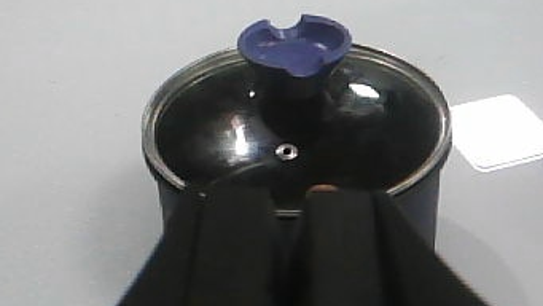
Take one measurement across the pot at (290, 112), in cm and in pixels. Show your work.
True size ~ 17.0 cm
Edge pixels: (148, 106), (449, 137)
Apparent size = sqrt((449 - 148)**2 + (137 - 106)**2) = 303 px
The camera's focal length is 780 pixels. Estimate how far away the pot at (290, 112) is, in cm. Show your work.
Depth = focal length * true size / apparent size = 780 * 17.0 / 303 = 43.8 cm
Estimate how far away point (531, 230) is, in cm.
47.4
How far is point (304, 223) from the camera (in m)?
0.106
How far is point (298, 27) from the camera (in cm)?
43.7
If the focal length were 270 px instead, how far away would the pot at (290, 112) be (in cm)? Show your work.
Depth = focal length * true size / apparent size = 270 * 17.0 / 303 = 15.1 cm
